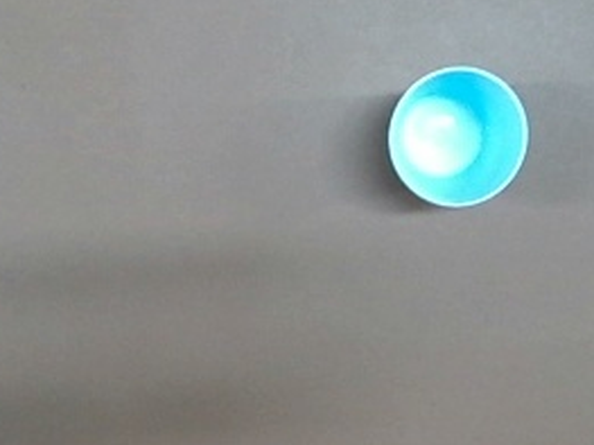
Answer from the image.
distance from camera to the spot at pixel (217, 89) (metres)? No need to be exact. about 0.59 m
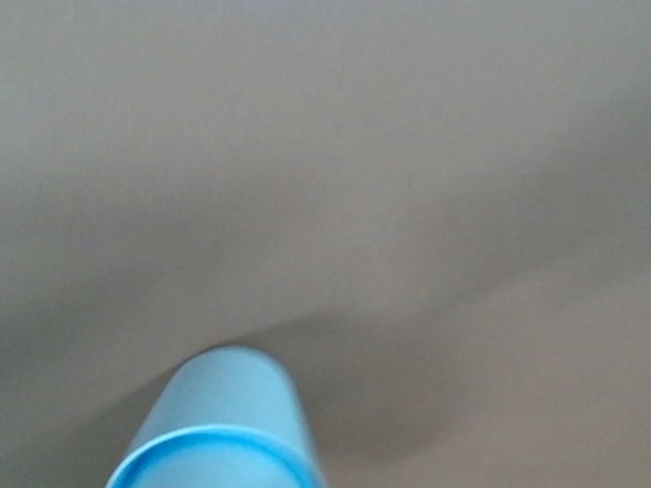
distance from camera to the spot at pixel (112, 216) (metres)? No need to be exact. about 0.27 m
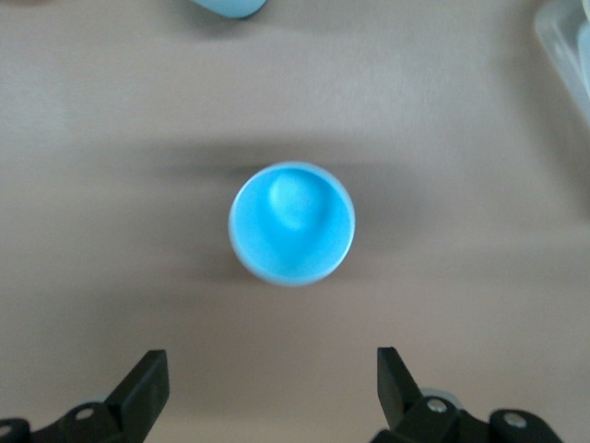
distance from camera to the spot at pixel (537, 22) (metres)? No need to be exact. about 0.25 m
